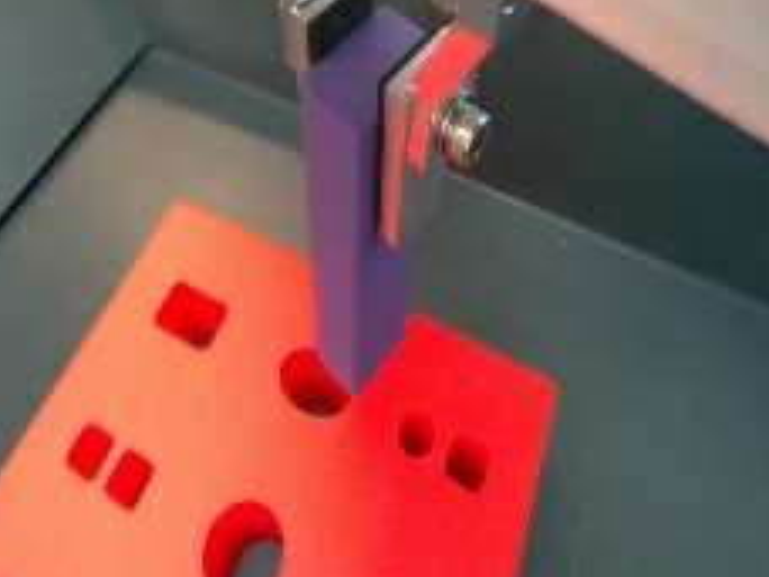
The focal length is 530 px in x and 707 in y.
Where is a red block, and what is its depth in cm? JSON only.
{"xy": [200, 420], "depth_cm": 25.7}
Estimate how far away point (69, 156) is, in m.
0.412
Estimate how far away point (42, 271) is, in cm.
36.5
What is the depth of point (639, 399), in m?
0.302
